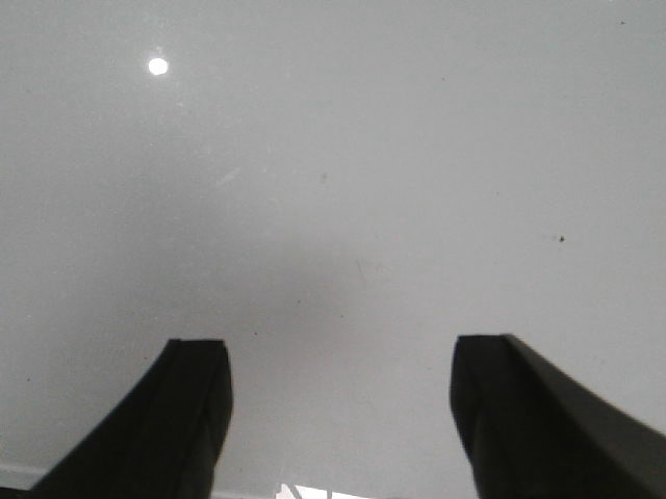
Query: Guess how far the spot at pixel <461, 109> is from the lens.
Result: That's 327 millimetres.
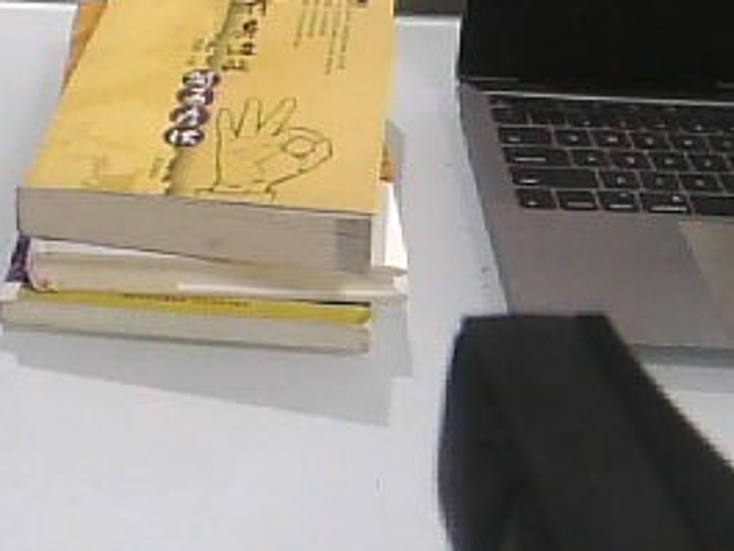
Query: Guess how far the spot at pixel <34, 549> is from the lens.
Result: That's 474 millimetres.
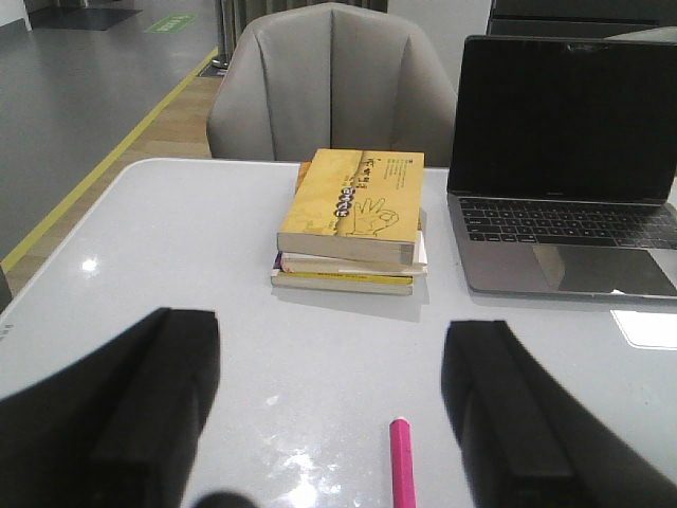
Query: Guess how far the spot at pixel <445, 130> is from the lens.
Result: That's 947 millimetres.
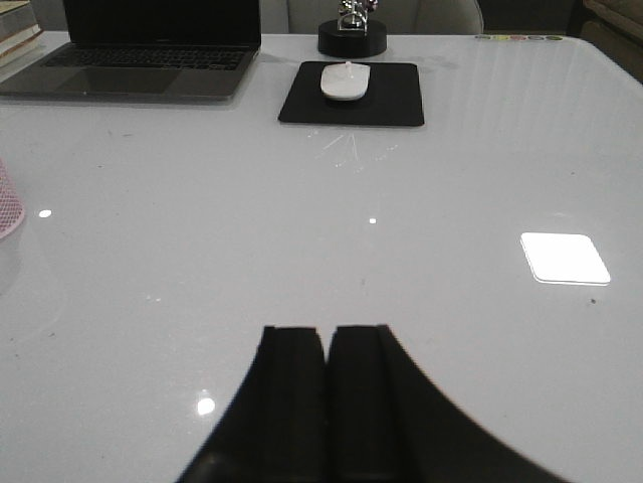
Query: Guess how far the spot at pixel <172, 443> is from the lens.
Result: That's 250 millimetres.
